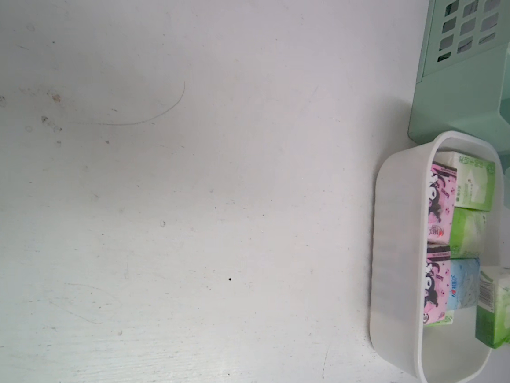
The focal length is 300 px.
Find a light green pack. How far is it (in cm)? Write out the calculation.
Location: (474, 170)
Endpoints: (459, 207), (466, 155)
Span in the image = √((466 − 459)² + (207 − 155)²) = 52 px
True span ≈ 5.3 cm
Distance from the camera = focal length × true span ÷ span in the image = 300 × 5.3 ÷ 52 = 30.6 cm
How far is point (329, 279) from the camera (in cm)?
30.5
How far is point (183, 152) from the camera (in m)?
0.225
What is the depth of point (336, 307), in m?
0.312
